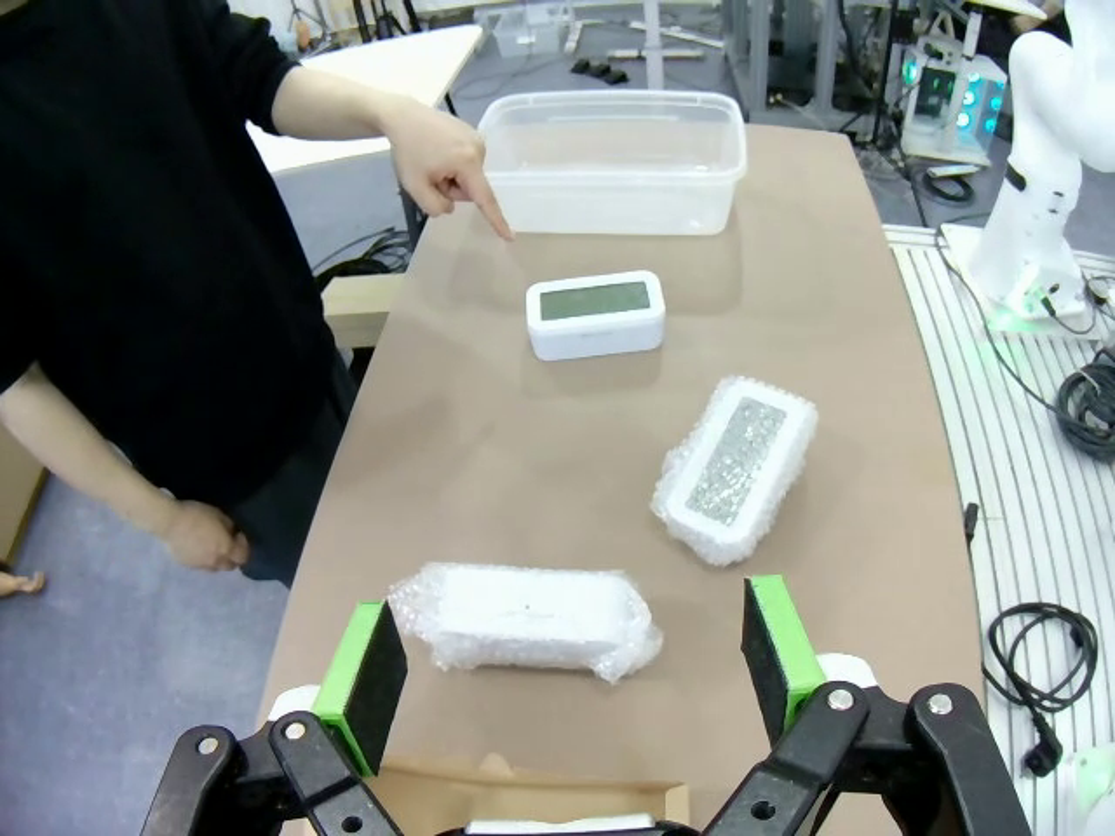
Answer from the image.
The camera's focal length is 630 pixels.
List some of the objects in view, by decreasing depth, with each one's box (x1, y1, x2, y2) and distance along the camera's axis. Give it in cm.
- clear plastic container: [479, 91, 746, 235]; 82.9 cm
- white digital clock: [526, 270, 666, 361]; 60.8 cm
- bubble wrapped white box: [652, 378, 817, 566]; 47.5 cm
- bubble wrapped white box: [389, 563, 662, 683]; 41.7 cm
- brown cardboard box: [371, 756, 690, 836]; 41.7 cm

